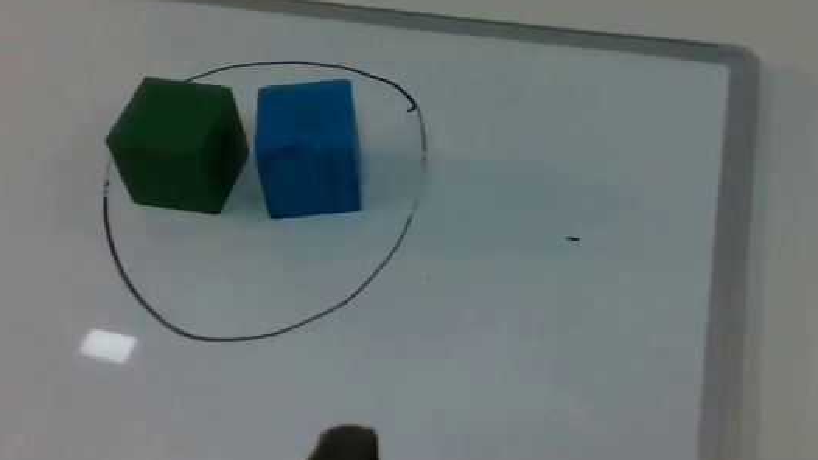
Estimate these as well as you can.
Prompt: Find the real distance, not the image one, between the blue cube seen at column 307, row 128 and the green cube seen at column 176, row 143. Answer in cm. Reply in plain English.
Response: Going straight from the blue cube seen at column 307, row 128 to the green cube seen at column 176, row 143 covers 6.6 centimeters.

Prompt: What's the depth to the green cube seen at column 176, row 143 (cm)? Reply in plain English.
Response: In camera coordinates, the green cube seen at column 176, row 143 has a depth of 47.6 centimeters.

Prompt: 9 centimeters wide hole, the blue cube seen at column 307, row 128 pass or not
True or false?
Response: true

